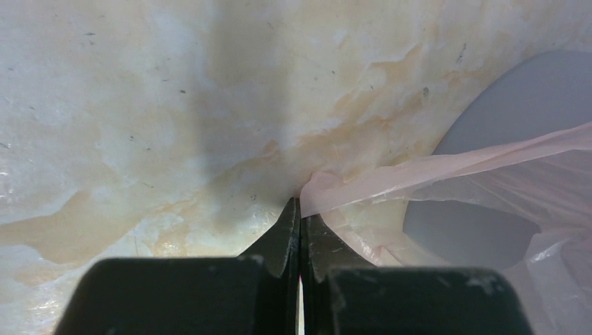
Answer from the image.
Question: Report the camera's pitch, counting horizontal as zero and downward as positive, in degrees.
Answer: 49

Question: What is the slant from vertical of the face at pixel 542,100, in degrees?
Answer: 12

